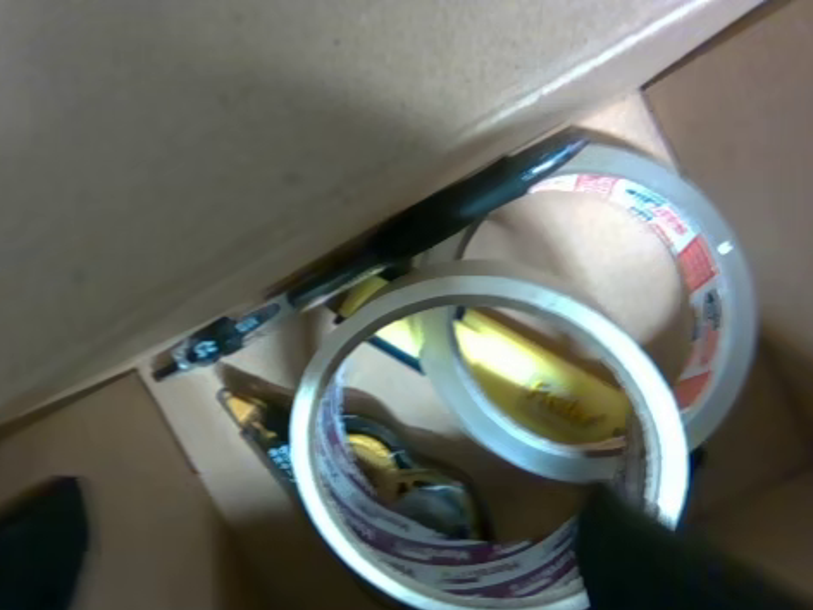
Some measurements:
What's the approach distance from the fingertips to the yellow marker (centimetres)? A rough figure will do. Digits only. -> 6
Please say if the white tape roll at column 610, row 173 is on the left or right of the tool. -> right
up or down, end-effector frame, gripper line to the white tape roll at column 610, row 173, how far
Give it in centimetres. A rough figure will do. Digits only. Use signs: + is up. -> 4
From the jaws, how far left or right is the yellow marker (centimetres)? A rough figure will do. Digits only. Use signs: + is right. -> 7
Distance the end effector must still advance to come level with the white tape roll at column 610, row 173 (centimetres)? A rough figure will do. Digits only. -> 9
